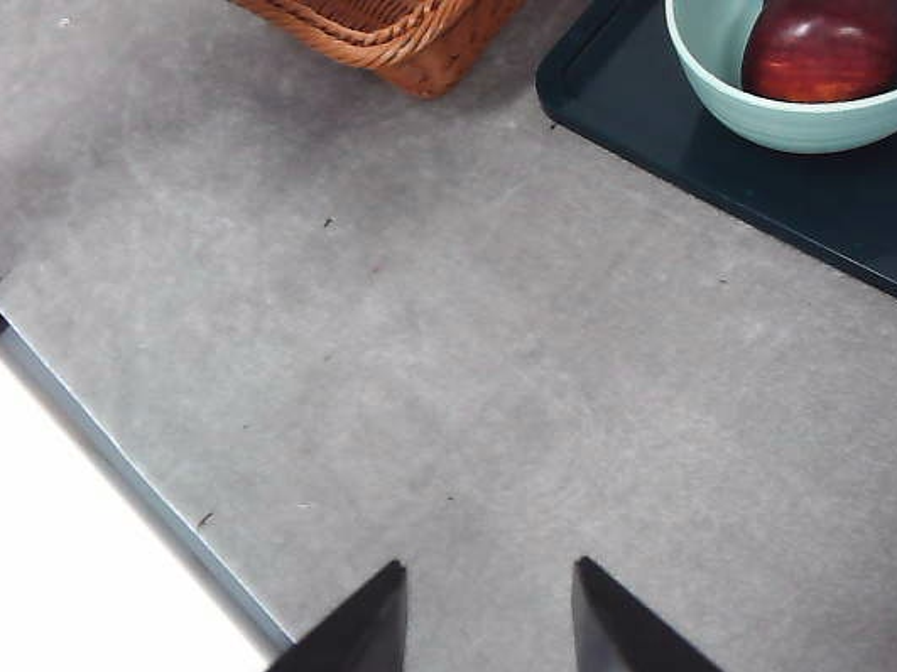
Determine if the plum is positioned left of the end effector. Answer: nope
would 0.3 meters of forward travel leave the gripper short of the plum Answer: nope
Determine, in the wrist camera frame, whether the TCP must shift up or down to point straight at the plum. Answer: up
